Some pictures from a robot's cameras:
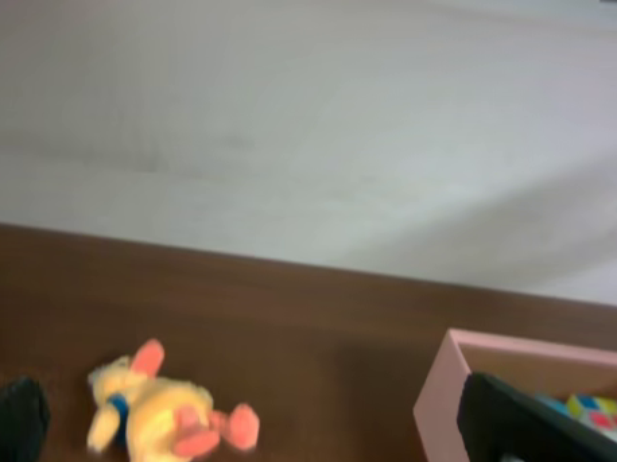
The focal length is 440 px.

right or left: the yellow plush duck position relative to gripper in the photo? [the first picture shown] left
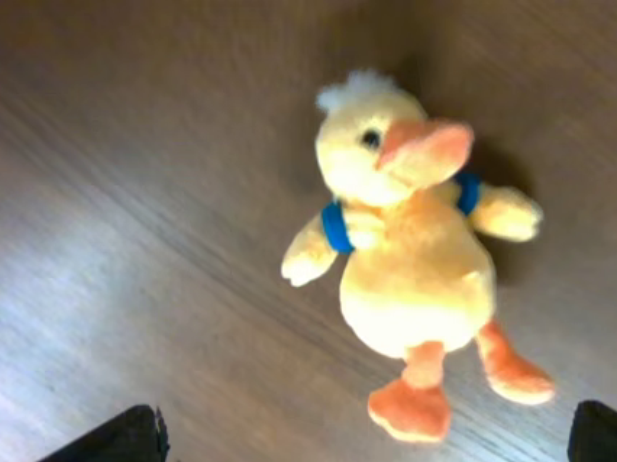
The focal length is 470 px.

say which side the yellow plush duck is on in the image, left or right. right
